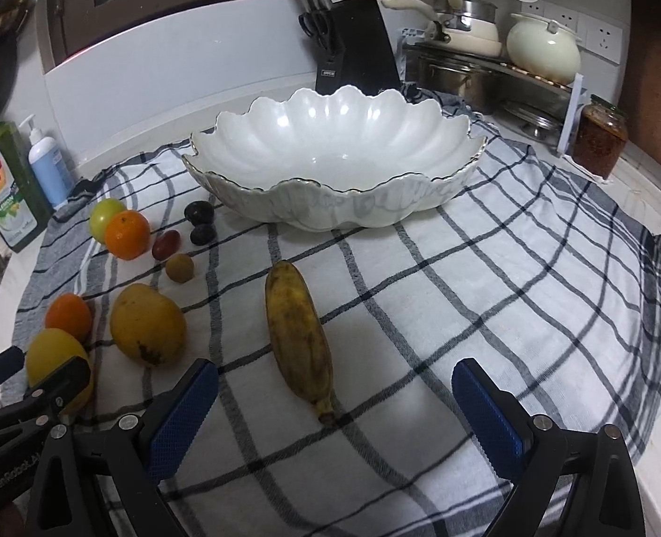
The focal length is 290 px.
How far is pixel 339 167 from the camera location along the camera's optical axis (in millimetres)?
307

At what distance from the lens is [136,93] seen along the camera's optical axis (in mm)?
356

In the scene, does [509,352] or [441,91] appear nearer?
[509,352]

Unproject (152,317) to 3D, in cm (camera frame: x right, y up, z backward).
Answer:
(-10.3, -2.8, -14.4)

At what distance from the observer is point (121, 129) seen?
1.251ft

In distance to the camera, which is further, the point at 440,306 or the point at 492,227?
the point at 492,227

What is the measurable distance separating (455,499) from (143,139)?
0.617 m

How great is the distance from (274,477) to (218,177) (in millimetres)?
177

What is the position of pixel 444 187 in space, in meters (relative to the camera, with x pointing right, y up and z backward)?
(0.080, 0.058, -0.188)

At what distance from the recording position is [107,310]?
0.621 ft

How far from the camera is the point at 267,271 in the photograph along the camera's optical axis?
21.2cm

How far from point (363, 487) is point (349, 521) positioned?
2.0cm

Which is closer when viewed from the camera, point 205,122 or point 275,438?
point 275,438

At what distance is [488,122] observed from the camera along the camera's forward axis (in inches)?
17.07

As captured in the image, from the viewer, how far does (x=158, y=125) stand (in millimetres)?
411

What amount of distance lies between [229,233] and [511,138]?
0.499m

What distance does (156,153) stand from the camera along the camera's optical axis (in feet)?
1.307

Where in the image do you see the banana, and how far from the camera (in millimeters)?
(299,338), 146 millimeters
